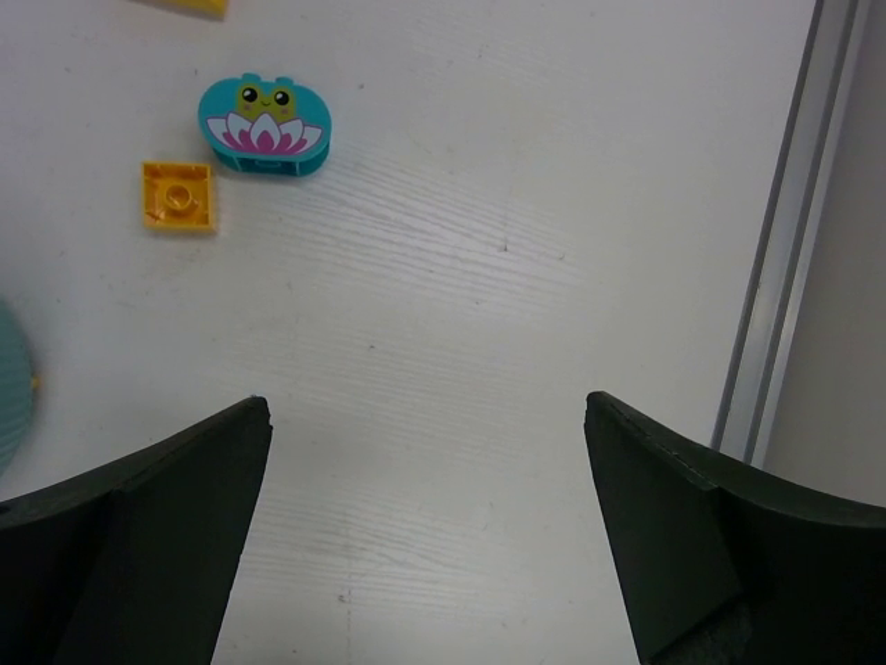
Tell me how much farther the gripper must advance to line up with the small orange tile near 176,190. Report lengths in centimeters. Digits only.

15

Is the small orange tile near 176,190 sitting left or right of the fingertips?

left

